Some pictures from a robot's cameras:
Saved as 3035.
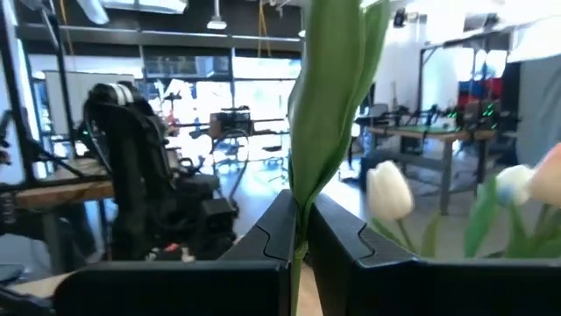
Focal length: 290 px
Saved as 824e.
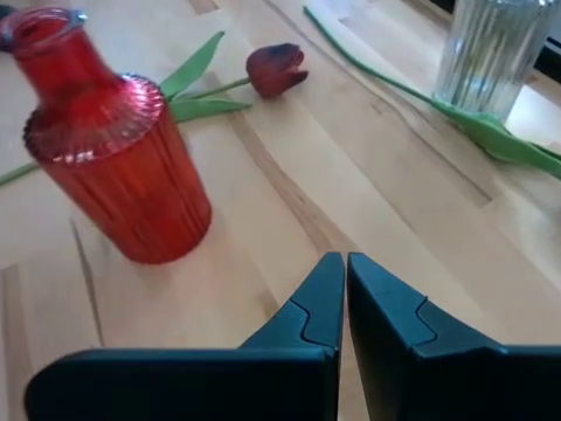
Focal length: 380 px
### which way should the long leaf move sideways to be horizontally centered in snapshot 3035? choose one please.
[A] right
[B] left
B

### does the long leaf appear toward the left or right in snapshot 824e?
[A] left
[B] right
A

